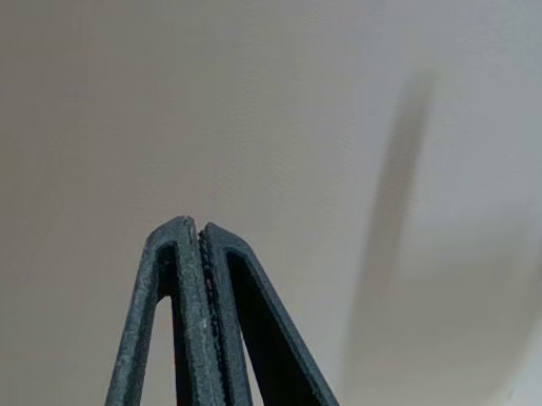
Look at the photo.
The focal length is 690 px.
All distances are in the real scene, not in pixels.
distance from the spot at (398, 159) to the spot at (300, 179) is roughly 7.9 centimetres
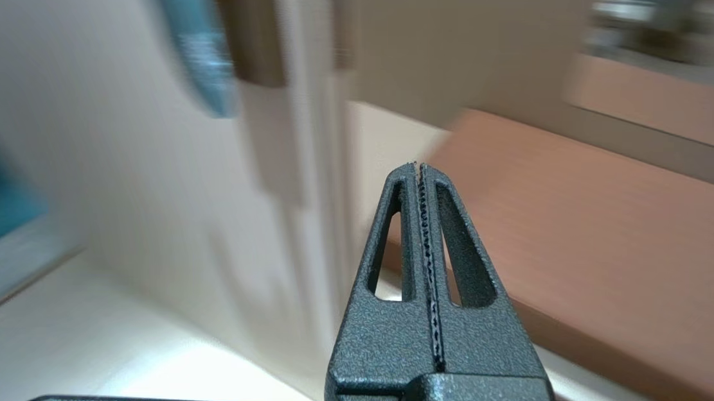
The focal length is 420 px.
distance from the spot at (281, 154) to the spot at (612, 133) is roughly 70.2 centimetres
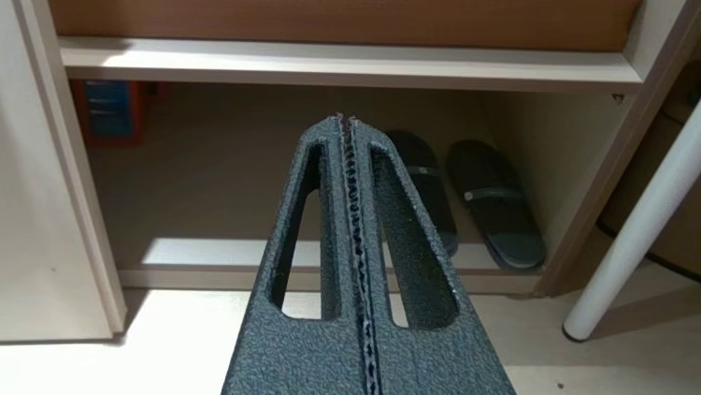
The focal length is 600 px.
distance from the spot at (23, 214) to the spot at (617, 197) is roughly 85.5 centimetres
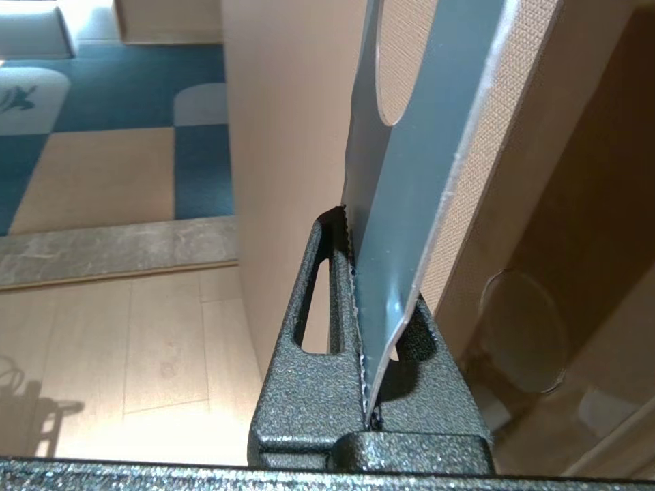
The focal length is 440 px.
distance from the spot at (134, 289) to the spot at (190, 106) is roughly 120.3 centimetres
